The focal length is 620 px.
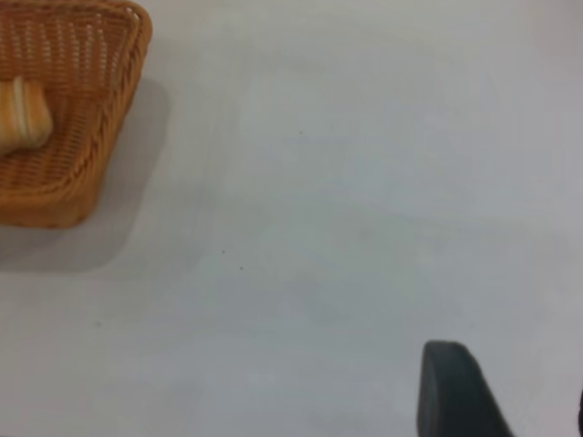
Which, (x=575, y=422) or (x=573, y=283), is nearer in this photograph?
(x=575, y=422)

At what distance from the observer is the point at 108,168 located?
51.4 cm

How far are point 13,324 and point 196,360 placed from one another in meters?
0.13

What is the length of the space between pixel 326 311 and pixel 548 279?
170 millimetres

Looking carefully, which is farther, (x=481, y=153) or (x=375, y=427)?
(x=481, y=153)

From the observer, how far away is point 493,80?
22.94 inches

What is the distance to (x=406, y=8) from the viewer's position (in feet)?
2.07

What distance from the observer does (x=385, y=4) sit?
2.079 feet

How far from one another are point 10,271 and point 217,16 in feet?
1.03

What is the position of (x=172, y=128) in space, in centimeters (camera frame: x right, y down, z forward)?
(-10.3, -7.8, 53.8)

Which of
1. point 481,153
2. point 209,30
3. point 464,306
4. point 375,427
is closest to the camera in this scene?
point 375,427

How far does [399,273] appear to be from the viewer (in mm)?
471

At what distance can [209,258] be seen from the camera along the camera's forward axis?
1.548 feet

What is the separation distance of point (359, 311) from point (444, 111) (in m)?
0.21

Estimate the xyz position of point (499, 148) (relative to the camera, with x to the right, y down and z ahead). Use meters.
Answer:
(0.177, -0.059, 0.539)

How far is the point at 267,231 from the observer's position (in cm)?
48.6

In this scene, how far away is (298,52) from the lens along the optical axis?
593mm

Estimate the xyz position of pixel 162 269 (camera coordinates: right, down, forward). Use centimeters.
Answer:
(-9.7, 3.8, 46.5)

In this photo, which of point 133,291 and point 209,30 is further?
point 209,30

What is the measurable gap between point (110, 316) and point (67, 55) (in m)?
0.23

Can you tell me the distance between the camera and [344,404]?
416mm

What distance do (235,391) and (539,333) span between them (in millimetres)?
220

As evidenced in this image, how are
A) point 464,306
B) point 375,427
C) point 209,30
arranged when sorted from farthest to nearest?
point 209,30 → point 464,306 → point 375,427
